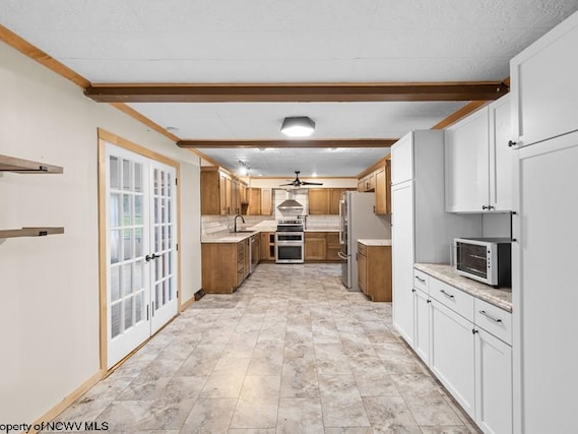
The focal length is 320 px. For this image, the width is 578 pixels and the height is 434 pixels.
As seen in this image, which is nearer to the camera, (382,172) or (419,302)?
(419,302)

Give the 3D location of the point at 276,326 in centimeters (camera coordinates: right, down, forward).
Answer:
(-14, 135, 400)

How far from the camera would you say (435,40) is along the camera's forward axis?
6.27ft

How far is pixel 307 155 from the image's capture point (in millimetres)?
5827

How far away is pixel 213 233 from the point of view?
21.5 ft

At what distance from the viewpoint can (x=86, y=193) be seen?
2631mm

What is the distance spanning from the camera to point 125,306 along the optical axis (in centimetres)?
323

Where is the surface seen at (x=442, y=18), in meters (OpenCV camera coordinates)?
(0.82, -1.06, 1.71)

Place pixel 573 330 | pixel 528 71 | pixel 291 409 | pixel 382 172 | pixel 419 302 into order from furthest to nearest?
pixel 382 172, pixel 419 302, pixel 291 409, pixel 528 71, pixel 573 330

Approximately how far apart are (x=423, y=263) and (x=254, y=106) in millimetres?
2197

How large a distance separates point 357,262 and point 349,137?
7.60 ft

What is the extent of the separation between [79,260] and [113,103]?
1.40m

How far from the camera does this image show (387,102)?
2.98 metres

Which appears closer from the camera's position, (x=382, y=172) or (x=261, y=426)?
(x=261, y=426)

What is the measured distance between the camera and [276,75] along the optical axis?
2439 mm

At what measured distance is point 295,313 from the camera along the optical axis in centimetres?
451

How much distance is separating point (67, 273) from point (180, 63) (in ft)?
5.58

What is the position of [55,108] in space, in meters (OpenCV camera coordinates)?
(-1.60, -0.75, 2.30)

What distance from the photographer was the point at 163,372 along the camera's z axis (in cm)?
290

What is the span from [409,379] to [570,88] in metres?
2.32

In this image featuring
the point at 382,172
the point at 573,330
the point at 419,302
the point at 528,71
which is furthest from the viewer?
the point at 382,172

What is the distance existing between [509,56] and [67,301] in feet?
11.5
